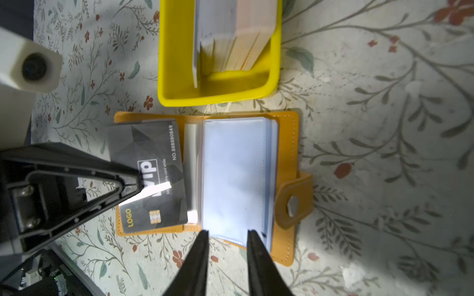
### Euclidean distance to the gripper's fingertips: which is smaller, that of the spare cards at (246, 32) or that of the thin black card at (148, 154)? Name the object.
the thin black card

### Does a leftward translation of the gripper move it toward the card holder at (289, 143)? True or false?
false

### fingertips past the small bright-yellow plastic tray at (212, 98) after moving the gripper 65 millimetres forward? True or false?
true

### What vertical direction in the picture is the card holder at (289, 143) from the small bright-yellow plastic tray at (212, 98), up or down?
down

